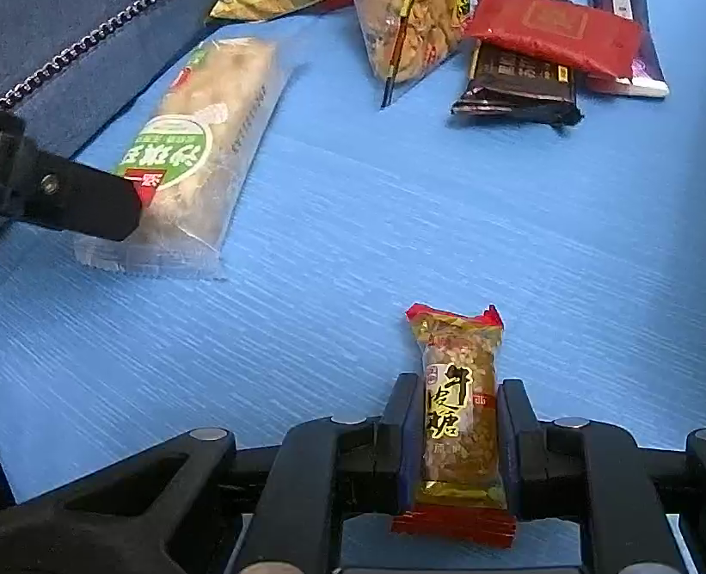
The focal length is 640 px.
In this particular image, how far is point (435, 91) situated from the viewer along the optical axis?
0.278 m

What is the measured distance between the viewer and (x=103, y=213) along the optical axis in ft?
0.542

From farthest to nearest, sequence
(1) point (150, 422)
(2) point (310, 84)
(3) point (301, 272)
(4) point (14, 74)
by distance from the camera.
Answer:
(2) point (310, 84)
(4) point (14, 74)
(3) point (301, 272)
(1) point (150, 422)

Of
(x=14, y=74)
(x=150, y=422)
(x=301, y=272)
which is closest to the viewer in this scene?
(x=150, y=422)

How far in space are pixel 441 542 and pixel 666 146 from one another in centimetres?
19.1

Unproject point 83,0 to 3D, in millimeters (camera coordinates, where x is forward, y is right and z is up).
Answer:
(264, -132, 130)

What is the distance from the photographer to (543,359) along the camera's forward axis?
7.47 inches

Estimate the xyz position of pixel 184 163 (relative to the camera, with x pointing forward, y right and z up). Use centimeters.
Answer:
(21.7, -6.0, 4.2)

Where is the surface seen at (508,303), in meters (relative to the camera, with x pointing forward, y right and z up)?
(0.204, 0.050, -0.005)

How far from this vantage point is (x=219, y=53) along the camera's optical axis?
0.837 feet

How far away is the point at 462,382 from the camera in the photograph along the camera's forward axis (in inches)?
5.65

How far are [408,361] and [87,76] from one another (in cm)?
20.5

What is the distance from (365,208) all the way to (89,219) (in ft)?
0.351

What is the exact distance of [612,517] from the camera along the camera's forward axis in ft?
0.219

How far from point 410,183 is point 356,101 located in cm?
6.0

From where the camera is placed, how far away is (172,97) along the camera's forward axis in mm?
239

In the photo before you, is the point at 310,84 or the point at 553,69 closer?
the point at 553,69

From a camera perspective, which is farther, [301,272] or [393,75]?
[393,75]

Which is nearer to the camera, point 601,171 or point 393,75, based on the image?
point 601,171

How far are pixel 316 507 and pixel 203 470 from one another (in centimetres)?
1.9

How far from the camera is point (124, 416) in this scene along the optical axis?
0.196 meters

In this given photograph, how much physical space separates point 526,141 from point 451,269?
7.5cm

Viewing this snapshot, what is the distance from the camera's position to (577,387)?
7.15 inches
